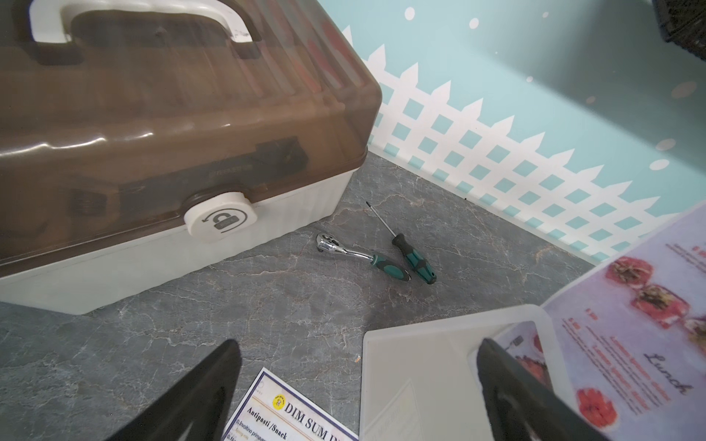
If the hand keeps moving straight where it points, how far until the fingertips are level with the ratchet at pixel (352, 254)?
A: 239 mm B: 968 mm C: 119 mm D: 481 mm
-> A: 239 mm
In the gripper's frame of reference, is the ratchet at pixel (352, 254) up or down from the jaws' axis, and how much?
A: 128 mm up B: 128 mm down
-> B: 128 mm down
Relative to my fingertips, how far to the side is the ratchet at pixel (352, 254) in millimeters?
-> 5 mm to the left.
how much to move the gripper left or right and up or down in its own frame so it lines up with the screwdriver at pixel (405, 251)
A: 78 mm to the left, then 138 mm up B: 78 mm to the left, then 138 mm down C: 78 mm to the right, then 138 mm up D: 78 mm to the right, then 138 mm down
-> D: 78 mm to the right, then 138 mm down
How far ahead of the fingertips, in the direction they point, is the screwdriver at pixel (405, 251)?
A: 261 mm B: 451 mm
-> A: 261 mm
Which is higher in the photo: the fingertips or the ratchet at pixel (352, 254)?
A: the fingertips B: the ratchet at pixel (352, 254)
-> B: the ratchet at pixel (352, 254)
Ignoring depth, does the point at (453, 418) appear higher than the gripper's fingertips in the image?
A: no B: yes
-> A: no
